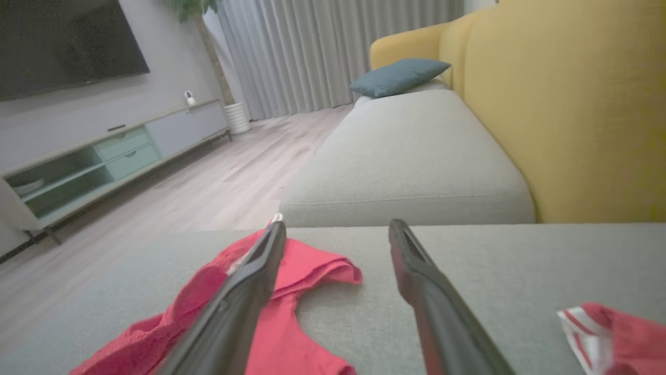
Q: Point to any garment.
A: (x=291, y=323)
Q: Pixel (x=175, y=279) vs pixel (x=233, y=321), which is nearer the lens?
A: pixel (x=233, y=321)
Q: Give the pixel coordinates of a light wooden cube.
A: no light wooden cube in view
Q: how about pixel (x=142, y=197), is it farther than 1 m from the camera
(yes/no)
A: yes
